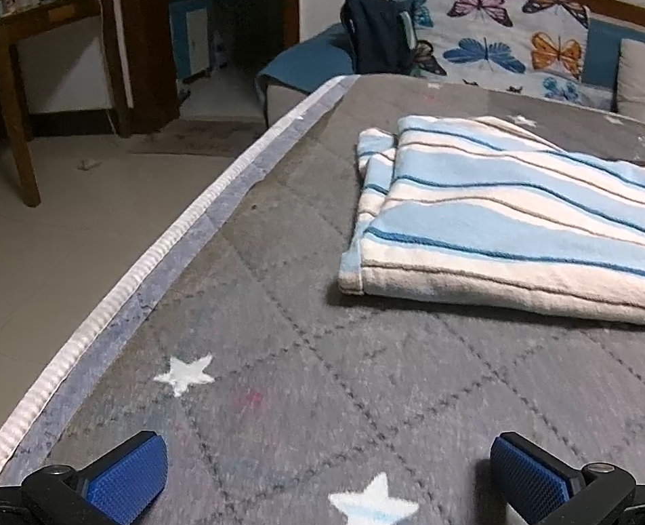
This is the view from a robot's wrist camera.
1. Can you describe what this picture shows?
A folded striped cloth lies on a grey quilted surface with white stars, with two blue-padded gripper fingers in front and a butterfly-patterned fabric in the background.
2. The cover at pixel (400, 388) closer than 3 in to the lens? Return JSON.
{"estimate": false}
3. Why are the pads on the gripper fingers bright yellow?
They aren't yellow; they're blue.
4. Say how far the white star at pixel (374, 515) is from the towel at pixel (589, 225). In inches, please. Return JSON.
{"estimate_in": 7.7}
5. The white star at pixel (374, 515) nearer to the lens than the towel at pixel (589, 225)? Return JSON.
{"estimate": true}
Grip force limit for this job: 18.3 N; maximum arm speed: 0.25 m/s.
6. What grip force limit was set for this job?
The grip force limit is 18.3 N.
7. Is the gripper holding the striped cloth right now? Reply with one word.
No
